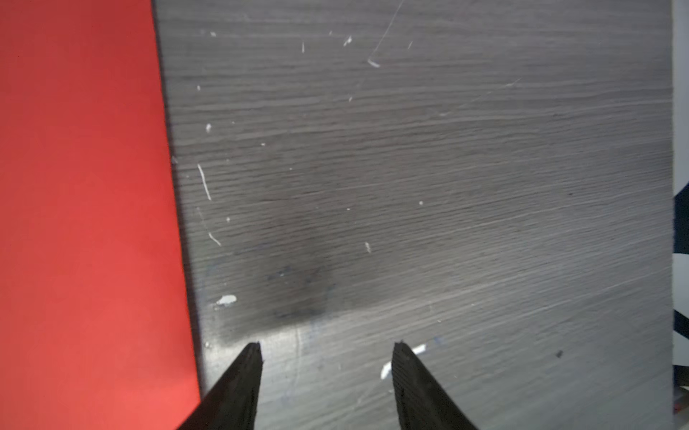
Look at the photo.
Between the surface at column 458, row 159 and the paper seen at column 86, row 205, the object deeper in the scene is the surface at column 458, row 159.
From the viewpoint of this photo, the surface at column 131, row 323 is 4.4in away.
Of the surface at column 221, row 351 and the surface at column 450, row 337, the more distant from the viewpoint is the surface at column 450, row 337.
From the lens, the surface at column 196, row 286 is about 4.6in away.
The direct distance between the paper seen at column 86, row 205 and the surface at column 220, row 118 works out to 2.6in.
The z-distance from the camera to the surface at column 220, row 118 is 4.6in.
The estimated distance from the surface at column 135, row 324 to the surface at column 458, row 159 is 7.6in.
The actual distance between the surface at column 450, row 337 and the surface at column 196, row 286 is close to 6.1in.
